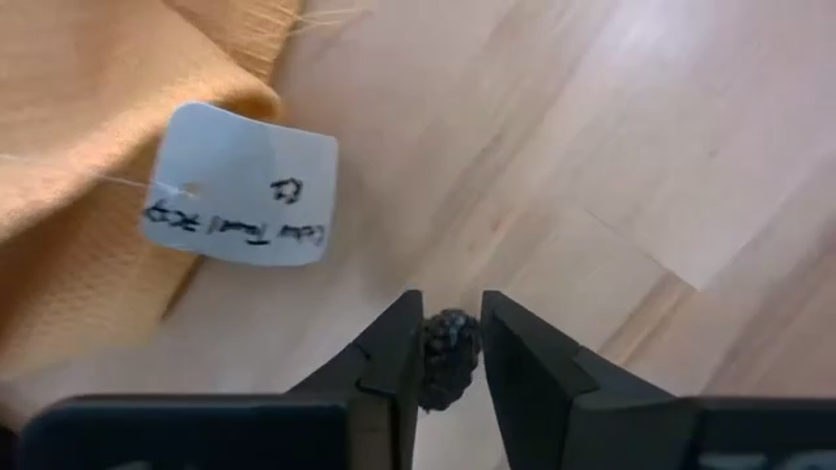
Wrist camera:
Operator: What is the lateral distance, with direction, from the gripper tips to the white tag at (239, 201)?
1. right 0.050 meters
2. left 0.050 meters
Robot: 2.
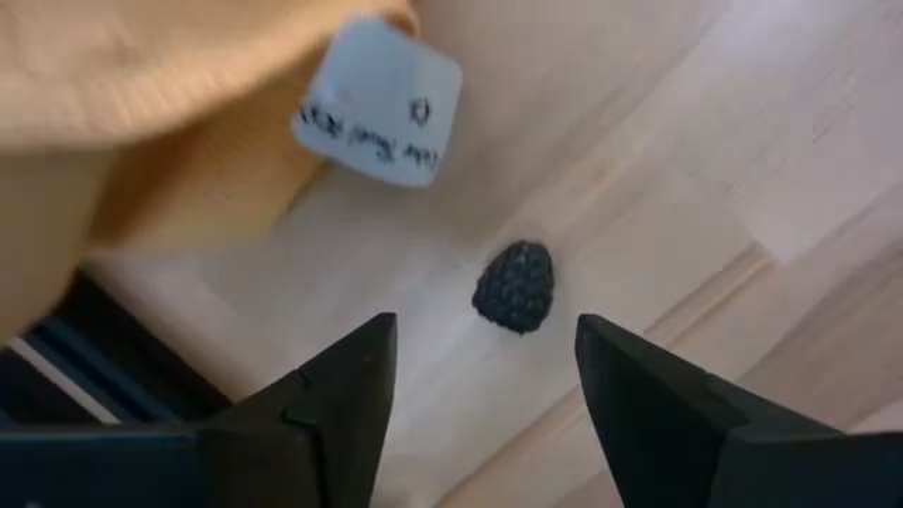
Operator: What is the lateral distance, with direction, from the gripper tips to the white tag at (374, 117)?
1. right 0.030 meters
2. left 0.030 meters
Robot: 2.
